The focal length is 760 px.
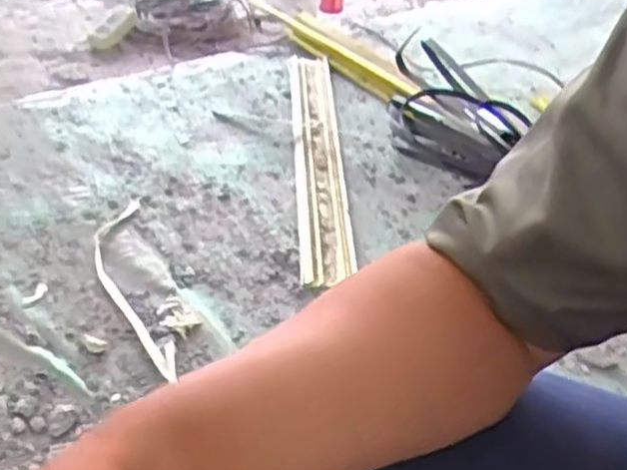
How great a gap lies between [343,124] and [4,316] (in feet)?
2.287

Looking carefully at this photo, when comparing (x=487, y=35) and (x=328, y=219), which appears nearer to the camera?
(x=328, y=219)

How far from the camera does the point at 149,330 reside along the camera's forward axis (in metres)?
0.977

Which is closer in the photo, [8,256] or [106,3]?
[8,256]

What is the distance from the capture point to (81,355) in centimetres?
93.2

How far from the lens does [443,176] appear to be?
131.3 cm

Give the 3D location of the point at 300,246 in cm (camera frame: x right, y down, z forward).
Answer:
(-2.0, 1.8, 112.2)

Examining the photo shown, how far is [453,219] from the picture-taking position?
381 mm

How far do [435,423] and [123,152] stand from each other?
1040mm

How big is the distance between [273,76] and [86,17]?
1.923 feet

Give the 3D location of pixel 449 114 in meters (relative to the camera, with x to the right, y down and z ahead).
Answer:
(0.239, -0.213, 1.358)

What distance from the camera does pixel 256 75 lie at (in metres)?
1.518

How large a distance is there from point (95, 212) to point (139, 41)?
0.728 m

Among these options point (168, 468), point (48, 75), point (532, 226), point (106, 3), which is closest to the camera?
point (168, 468)

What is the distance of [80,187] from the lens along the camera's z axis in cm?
122.4

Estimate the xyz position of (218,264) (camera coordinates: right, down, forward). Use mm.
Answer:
(-138, 43, 1101)

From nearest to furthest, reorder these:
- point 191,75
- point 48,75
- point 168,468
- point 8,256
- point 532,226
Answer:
point 168,468 < point 532,226 < point 8,256 < point 191,75 < point 48,75

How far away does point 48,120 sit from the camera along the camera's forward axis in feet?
4.528

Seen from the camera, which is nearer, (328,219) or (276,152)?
(328,219)

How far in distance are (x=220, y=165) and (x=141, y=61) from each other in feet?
1.636

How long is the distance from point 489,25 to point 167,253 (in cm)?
103.0

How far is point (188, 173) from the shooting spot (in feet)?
4.156

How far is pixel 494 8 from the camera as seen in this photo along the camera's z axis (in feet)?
6.065
